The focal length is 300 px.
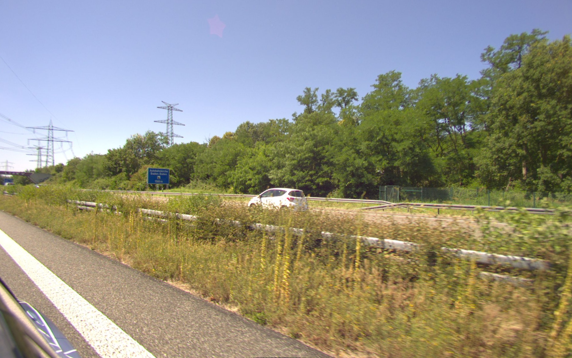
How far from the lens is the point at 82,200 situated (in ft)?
38.5

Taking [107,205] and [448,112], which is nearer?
[107,205]

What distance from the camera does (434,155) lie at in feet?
113

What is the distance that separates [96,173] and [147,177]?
29026 mm

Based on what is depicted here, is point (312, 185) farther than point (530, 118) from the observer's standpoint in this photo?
Yes

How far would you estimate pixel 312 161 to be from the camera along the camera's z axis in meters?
37.2

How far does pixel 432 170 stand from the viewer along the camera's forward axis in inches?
1284

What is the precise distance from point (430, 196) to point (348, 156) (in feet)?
35.3

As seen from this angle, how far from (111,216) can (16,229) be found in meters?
4.03

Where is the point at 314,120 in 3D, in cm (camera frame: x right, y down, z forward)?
(464, -782, 4209)

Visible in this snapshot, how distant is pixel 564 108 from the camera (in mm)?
24288

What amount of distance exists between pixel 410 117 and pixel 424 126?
1.80 meters

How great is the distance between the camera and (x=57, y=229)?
8.92 m

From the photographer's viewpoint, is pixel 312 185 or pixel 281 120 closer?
pixel 312 185

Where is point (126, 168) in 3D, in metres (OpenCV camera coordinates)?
(-33.17, -2.07, 63.62)

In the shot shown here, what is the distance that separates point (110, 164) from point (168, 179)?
93.4ft

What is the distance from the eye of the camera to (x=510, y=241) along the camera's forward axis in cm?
299

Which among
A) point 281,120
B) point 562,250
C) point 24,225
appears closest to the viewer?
point 562,250

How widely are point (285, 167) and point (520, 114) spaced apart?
25.3m

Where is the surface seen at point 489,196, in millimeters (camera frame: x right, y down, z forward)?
(24059, 2072, 34369)

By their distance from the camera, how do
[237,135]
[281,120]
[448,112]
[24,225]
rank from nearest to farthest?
[24,225], [448,112], [281,120], [237,135]

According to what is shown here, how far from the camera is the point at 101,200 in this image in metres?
10.3

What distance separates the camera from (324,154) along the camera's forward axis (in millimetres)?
36529
